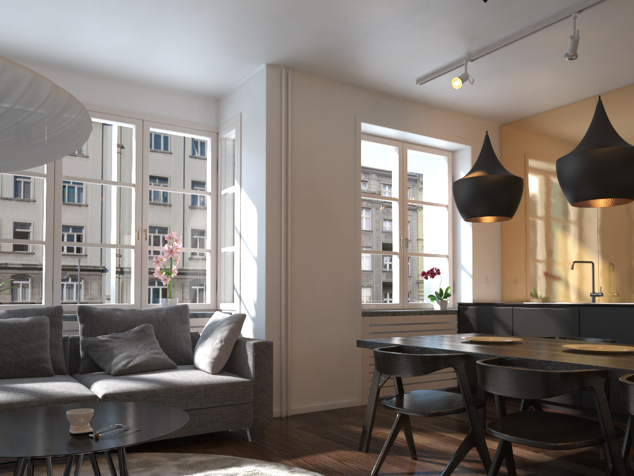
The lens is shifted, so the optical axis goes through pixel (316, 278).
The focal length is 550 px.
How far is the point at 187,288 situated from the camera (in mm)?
53116

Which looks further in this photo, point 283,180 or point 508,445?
point 283,180

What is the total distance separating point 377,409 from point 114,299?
2398 centimetres

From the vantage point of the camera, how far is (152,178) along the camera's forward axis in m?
53.1

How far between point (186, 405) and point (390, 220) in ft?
189

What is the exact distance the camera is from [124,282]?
52.1m

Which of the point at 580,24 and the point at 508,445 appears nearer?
the point at 508,445

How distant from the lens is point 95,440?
1.81m

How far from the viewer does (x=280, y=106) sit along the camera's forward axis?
174 inches

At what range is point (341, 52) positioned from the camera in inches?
163

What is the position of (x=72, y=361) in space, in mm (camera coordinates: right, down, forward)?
(-1723, 581, 3863)

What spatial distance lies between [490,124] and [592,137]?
131 inches

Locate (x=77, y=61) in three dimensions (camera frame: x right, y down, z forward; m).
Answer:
(-1.88, -1.71, 4.30)

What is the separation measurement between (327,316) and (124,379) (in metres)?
1.79

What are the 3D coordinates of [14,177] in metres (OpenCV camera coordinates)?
(-28.83, -9.68, 52.19)

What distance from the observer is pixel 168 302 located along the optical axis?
462cm

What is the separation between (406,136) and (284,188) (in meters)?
1.58

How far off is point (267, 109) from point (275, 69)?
0.35m

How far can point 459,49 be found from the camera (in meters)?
4.08

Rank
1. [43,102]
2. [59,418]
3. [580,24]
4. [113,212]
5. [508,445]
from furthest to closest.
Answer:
1. [113,212]
2. [580,24]
3. [508,445]
4. [59,418]
5. [43,102]

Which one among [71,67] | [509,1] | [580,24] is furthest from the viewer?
[71,67]

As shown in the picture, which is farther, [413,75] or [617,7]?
[413,75]

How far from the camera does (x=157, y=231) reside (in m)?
53.0
